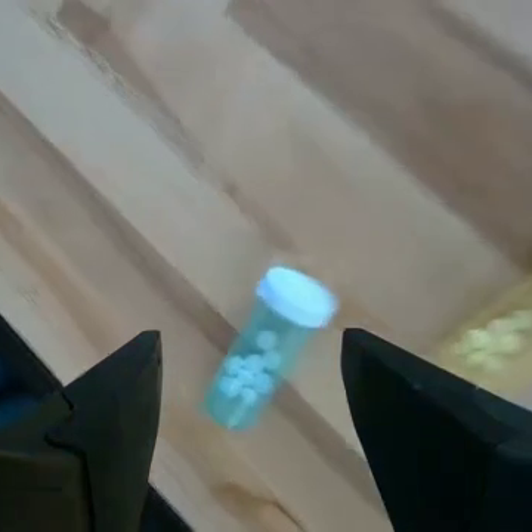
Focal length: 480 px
1. Compared with the jaws, is the blue-green medicine bottle seen at (297, 305) on the left or the right? Answer in a sentence.
Relative to the gripper, the blue-green medicine bottle seen at (297, 305) is on the right.
2. how far is the blue-green medicine bottle seen at (297, 305) in front of gripper along the direction its pointing
Answer in a sentence.
Only counting the approach direction, the blue-green medicine bottle seen at (297, 305) is forward of the fingertip plane by 5.7cm.
